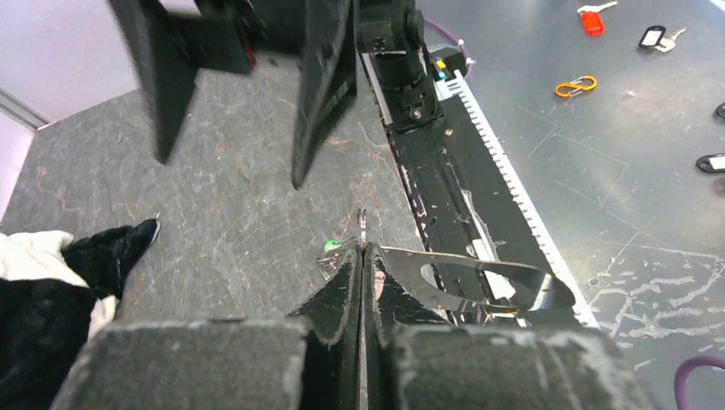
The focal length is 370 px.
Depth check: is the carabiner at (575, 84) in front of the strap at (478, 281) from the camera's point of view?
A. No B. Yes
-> A
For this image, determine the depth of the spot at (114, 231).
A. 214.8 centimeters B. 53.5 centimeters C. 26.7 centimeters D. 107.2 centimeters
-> B
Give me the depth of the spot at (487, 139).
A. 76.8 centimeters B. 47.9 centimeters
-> B
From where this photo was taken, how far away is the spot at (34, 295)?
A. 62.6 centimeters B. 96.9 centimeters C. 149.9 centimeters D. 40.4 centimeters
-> D
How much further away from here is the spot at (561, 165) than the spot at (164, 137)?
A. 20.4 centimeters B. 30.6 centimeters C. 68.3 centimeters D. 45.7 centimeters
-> A
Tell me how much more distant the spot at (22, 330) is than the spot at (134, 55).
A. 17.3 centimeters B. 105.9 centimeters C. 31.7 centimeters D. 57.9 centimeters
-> A
